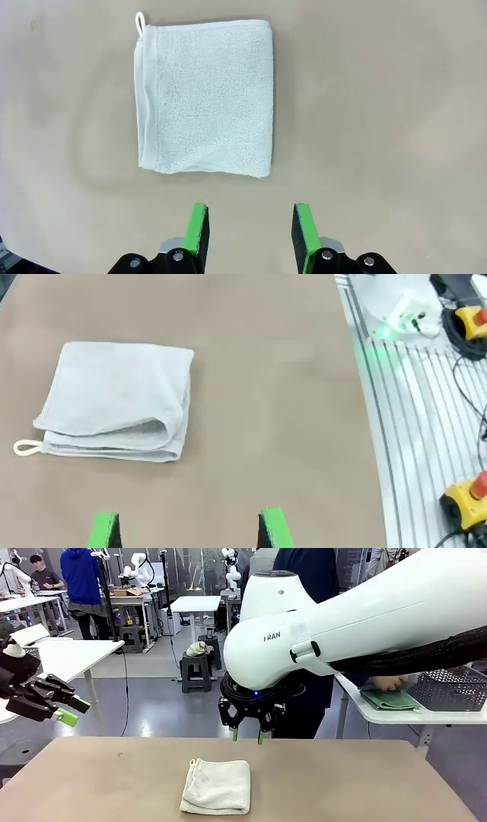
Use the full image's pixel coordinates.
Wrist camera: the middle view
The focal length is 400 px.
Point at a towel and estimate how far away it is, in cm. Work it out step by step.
Pixel: (119, 402)
Endpoints: (48, 396), (189, 405)
Size in pixels = √((189 − 48)² + (405 − 396)²) = 141 px
Physical size ≈ 19.1 cm
Distance from the camera = focal length × physical size ÷ size in pixels = 400 × 19.1 ÷ 141 = 54.2 cm
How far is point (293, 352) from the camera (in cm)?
58.3
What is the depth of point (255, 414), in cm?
52.0
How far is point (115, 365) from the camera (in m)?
0.548
